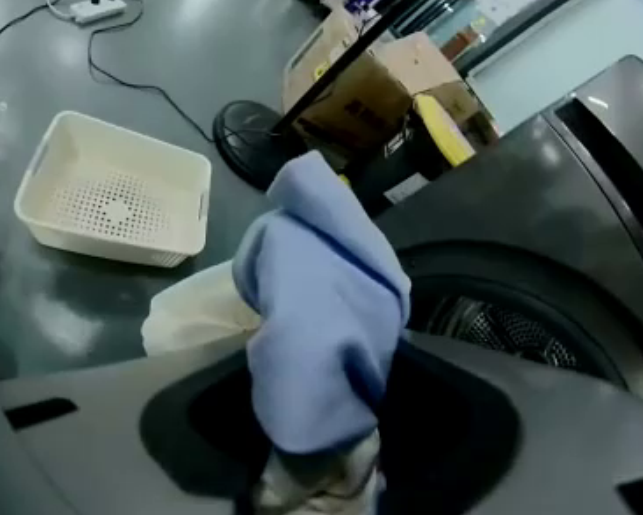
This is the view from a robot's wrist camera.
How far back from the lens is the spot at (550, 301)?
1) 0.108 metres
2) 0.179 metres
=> 2) 0.179 metres
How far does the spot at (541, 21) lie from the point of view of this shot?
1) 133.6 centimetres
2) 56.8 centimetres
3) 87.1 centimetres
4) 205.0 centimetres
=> 3) 87.1 centimetres
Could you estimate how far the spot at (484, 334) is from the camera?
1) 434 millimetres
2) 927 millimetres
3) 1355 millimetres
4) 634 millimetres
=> 4) 634 millimetres
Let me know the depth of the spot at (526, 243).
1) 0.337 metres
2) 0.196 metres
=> 2) 0.196 metres
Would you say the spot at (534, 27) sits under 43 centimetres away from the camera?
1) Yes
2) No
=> 2) No
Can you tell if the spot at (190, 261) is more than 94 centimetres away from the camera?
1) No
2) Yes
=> 1) No
